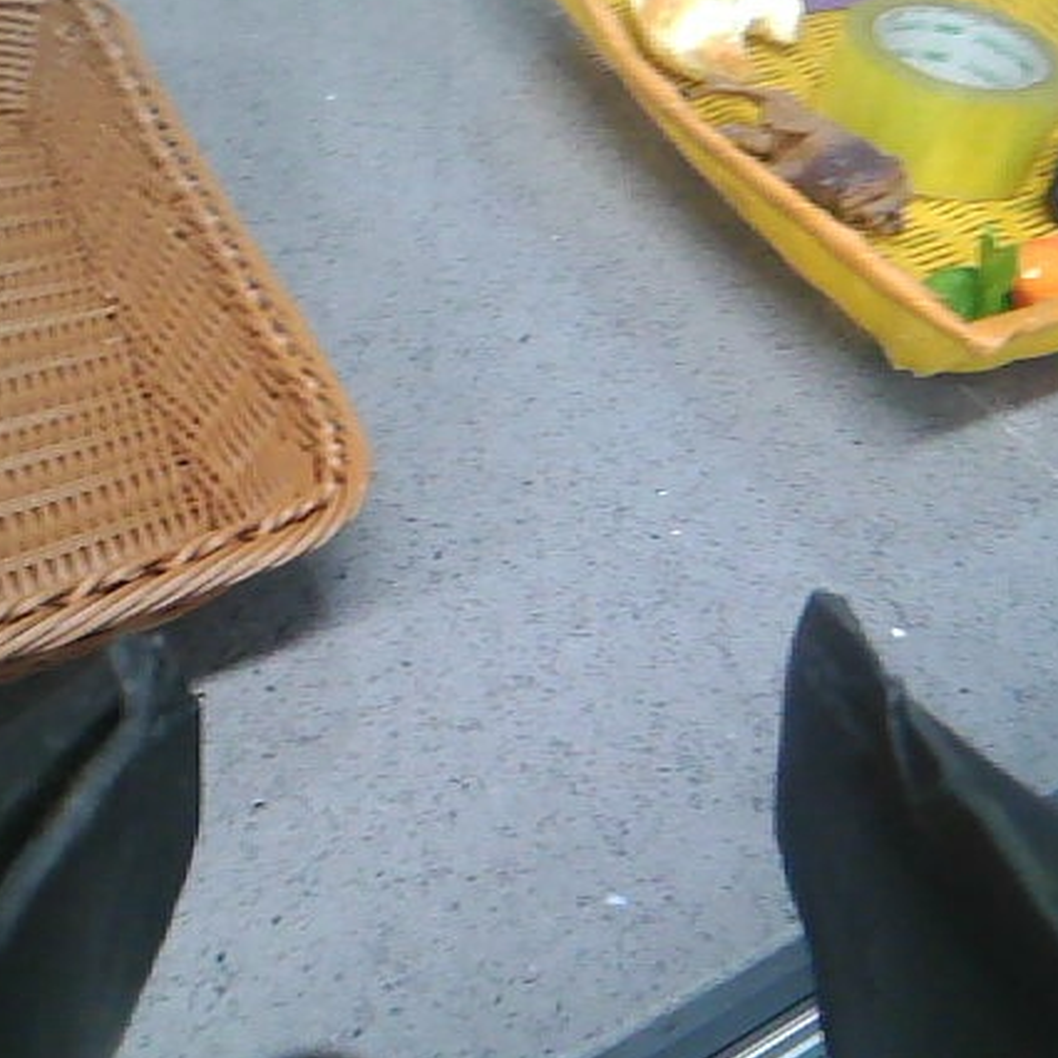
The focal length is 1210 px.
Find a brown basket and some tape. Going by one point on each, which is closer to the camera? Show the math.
Brown basket: pixel (33, 406), depth ≈ 41.1 cm
Tape: pixel (944, 120), depth ≈ 54.4 cm
Compare the depths: 41.1 < 54.4
Closer to the camera: brown basket
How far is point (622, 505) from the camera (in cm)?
43.2
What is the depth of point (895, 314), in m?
0.439
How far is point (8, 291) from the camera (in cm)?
44.8
